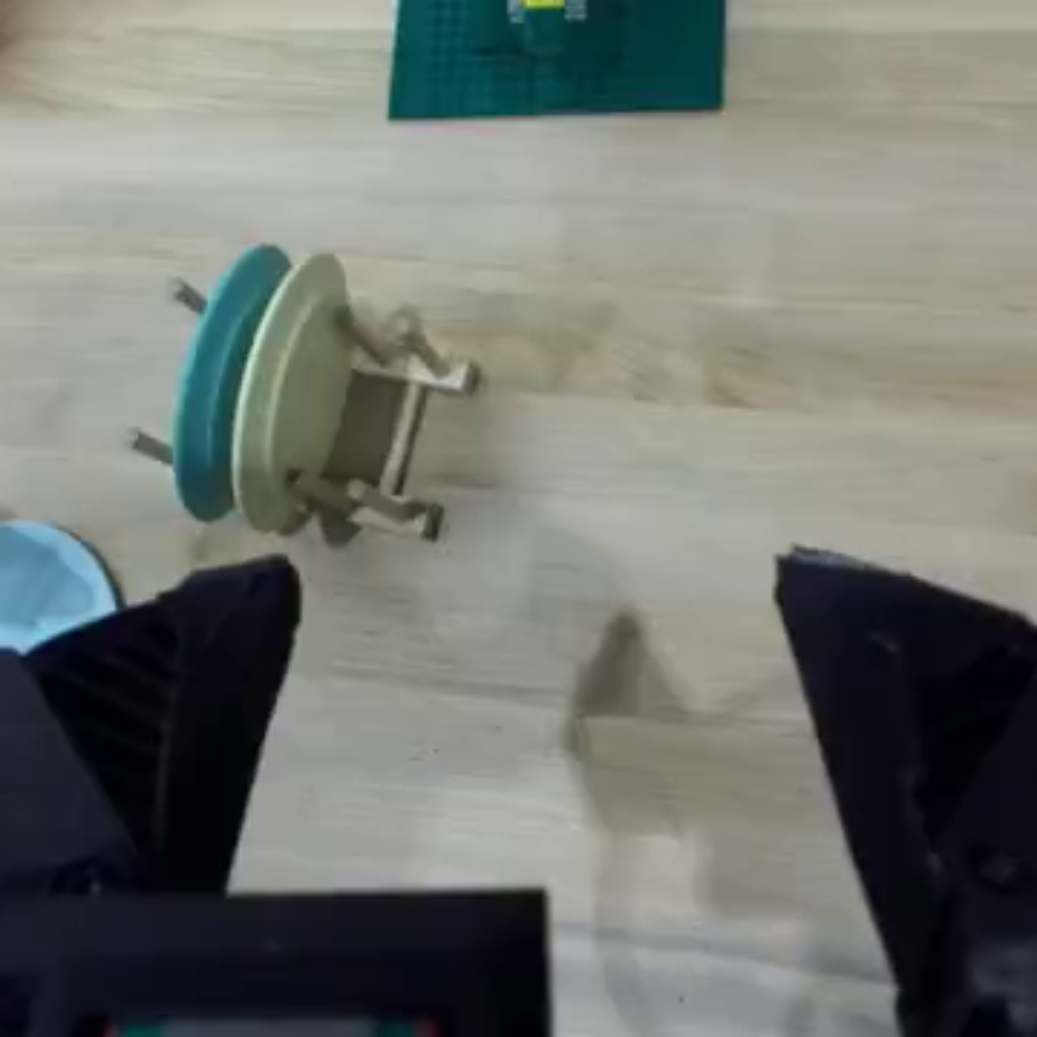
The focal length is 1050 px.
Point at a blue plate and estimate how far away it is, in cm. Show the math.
Location: (252, 277)
Edges: (190, 508), (252, 250)
Apparent size = sqrt((252 - 190)^2 + (508 - 250)^2) = 265 px
Physical size ≈ 10.1 cm
Depth = focal length * physical size / apparent size = 1050 * 10.1 / 265 = 40.0 cm
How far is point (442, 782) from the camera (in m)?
0.452
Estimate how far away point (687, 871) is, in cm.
42.7
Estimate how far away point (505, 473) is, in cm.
47.3
